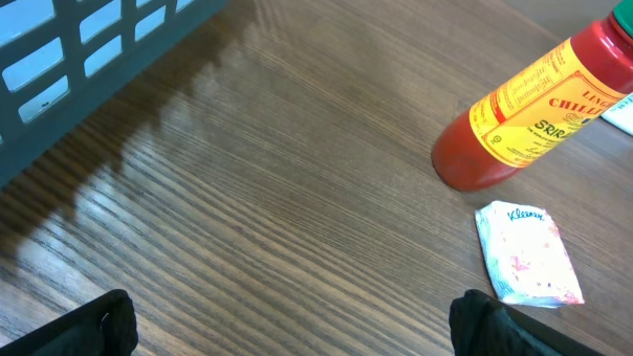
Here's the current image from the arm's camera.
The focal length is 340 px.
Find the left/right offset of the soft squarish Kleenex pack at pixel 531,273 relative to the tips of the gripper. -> 16.2 cm right
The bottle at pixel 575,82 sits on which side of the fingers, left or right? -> right
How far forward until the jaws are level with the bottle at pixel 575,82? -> 12.8 cm
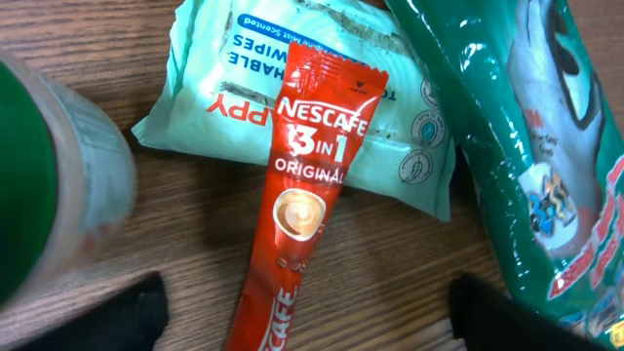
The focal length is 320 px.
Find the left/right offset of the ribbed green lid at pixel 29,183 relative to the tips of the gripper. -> 4.9 cm left
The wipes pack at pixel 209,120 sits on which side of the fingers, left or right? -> left
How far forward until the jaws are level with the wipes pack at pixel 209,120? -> 2.7 cm
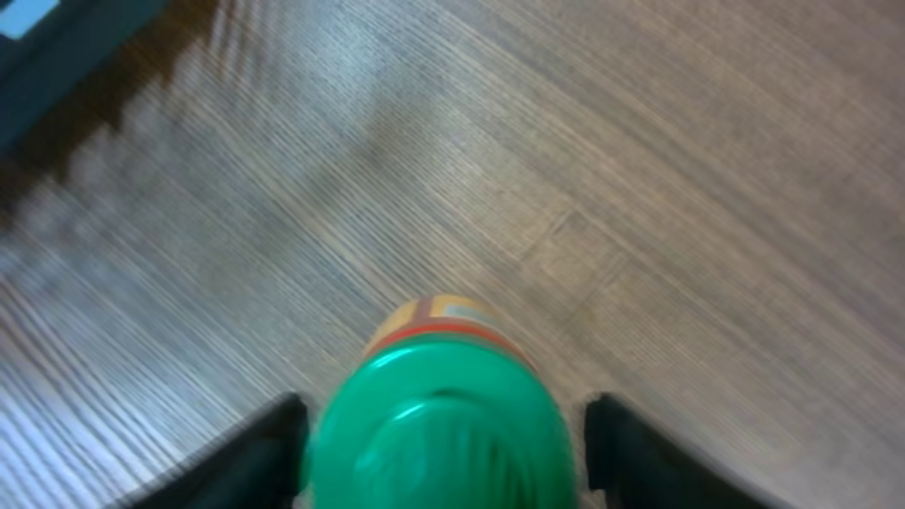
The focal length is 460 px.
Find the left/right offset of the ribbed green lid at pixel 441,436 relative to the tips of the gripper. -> 0.1 cm left
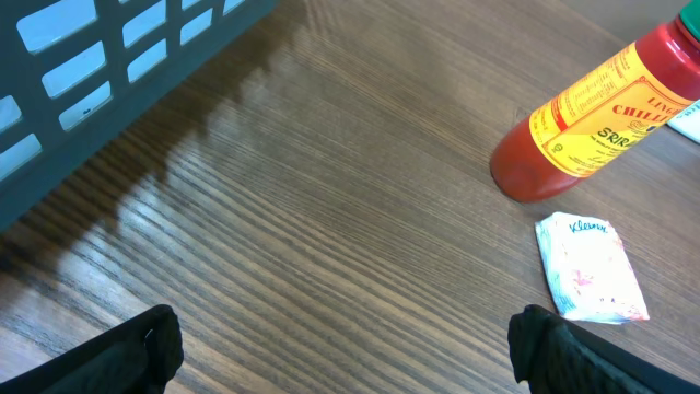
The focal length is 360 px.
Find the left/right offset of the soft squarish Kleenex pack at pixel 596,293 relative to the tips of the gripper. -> 16.2 cm right
